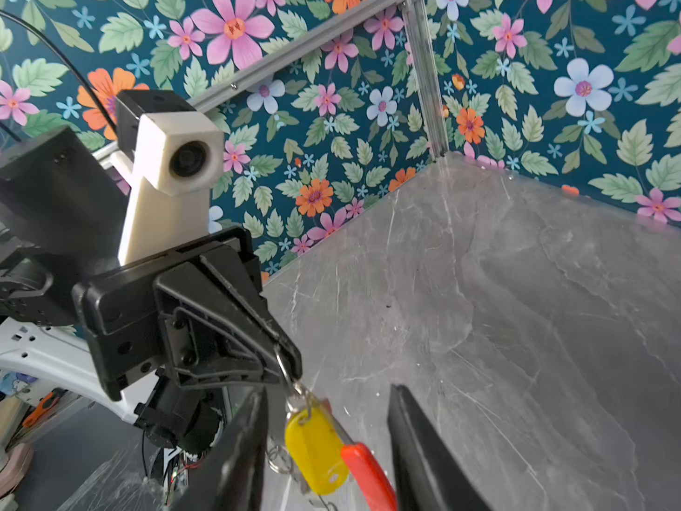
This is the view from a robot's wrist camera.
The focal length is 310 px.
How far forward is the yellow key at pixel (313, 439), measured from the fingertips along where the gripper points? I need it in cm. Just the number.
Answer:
2.0
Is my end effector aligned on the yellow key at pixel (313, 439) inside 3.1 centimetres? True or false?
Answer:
False
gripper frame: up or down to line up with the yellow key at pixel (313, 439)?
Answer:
down
